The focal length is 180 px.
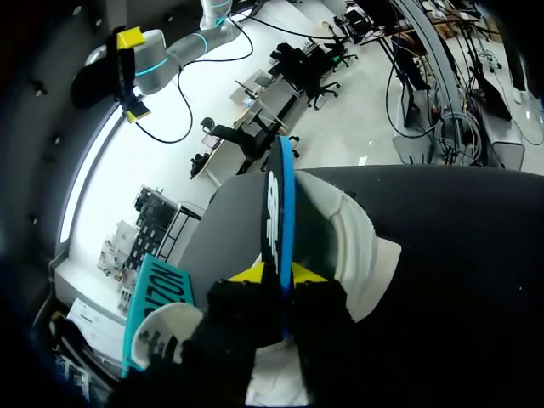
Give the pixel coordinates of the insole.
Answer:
(277, 200)

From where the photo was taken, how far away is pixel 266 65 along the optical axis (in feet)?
10.26

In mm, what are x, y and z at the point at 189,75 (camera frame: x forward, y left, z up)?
(2488, 1598, 2360)

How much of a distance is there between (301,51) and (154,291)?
272.9 centimetres

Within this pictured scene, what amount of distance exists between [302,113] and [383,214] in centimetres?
308.7

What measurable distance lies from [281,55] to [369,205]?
2.39m

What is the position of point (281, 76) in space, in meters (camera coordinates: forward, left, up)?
(2.768, -0.132, 2.300)

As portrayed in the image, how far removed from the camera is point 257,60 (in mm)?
3028

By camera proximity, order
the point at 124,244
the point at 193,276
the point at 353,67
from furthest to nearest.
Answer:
the point at 353,67 > the point at 124,244 > the point at 193,276

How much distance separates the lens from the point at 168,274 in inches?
16.61

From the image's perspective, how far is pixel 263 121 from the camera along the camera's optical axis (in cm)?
274.6

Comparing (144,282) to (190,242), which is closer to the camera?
(144,282)

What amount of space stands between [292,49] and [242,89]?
1479 mm

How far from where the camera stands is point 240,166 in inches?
128.52

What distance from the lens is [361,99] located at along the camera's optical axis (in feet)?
5.61

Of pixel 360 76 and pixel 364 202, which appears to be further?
pixel 360 76

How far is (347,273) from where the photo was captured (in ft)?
0.32

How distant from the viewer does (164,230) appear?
7.720 ft
